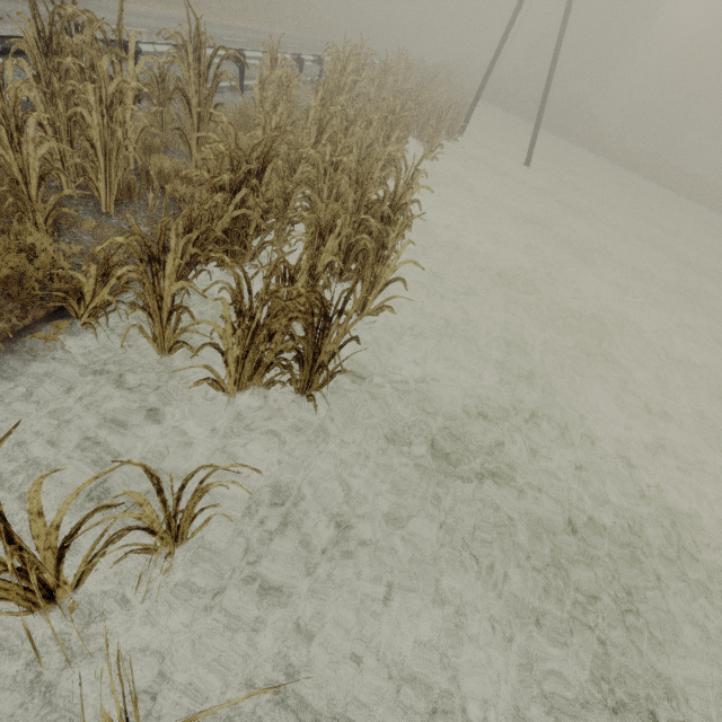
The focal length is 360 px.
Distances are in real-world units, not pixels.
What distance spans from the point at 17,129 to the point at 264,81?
5.95 m

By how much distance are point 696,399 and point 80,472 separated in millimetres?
10110

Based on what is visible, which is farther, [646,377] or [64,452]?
[646,377]

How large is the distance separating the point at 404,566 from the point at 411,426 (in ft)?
5.16

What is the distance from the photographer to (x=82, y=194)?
4.71 metres

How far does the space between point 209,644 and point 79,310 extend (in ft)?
10.3

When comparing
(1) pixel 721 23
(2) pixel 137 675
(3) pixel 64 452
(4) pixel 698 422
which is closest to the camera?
(2) pixel 137 675

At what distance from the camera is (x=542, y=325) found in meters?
7.43

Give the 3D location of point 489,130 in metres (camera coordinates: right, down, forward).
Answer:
(9.96, -17.95, 28.09)

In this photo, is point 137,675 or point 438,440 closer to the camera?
point 137,675

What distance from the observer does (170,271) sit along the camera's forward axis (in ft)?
10.5

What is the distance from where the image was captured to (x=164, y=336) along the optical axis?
11.6ft

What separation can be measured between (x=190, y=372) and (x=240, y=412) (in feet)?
2.40

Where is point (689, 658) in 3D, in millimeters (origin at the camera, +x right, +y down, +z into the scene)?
(3178, 2872, 3488)

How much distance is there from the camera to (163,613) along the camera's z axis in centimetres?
249

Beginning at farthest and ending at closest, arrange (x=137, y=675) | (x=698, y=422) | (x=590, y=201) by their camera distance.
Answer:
(x=590, y=201) → (x=698, y=422) → (x=137, y=675)

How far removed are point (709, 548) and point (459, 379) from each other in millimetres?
3708

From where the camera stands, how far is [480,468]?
427 cm

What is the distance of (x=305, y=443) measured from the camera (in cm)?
375

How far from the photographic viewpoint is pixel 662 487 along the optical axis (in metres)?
5.11

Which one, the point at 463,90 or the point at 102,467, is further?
the point at 463,90
